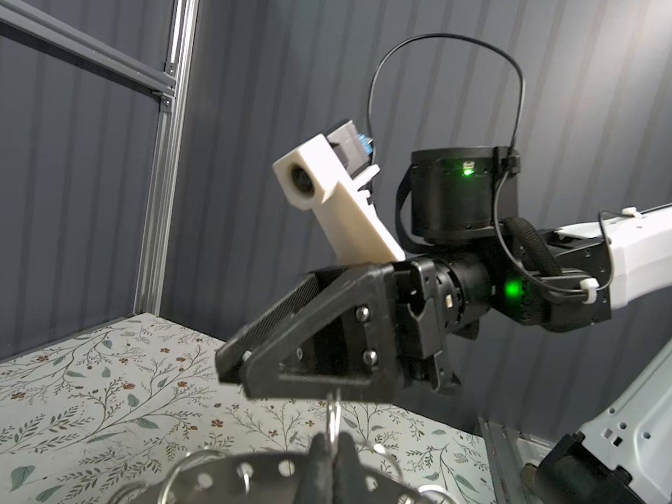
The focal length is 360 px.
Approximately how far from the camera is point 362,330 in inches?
7.24

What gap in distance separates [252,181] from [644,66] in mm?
681

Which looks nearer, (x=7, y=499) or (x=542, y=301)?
(x=542, y=301)

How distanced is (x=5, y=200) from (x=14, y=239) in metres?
0.056

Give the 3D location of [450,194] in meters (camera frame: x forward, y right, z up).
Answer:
(0.243, 0.076, 0.036)

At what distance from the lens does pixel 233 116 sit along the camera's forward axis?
2.411 feet

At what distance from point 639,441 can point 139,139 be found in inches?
33.17

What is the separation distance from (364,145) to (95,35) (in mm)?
593

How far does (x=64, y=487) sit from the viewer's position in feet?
1.206

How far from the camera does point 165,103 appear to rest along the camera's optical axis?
0.739 m

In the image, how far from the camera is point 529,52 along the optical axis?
596 mm

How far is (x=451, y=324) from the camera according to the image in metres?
0.239

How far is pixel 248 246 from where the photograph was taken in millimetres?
757

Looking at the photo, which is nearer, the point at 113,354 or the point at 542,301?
the point at 542,301

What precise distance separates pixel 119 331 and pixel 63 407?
0.729 feet

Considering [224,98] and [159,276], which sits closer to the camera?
[224,98]

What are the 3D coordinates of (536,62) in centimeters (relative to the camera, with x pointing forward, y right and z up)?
(59.5, 32.6, 29.0)

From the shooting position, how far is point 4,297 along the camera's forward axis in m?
0.539

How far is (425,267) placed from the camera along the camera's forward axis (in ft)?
0.632

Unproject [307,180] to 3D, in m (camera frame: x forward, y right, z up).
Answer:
(0.213, -0.017, 0.039)

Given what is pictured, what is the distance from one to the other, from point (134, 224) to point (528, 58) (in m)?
0.787

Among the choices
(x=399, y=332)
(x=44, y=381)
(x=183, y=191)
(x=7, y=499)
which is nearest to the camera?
(x=399, y=332)

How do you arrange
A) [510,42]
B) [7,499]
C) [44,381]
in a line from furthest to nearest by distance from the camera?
[510,42] > [44,381] > [7,499]
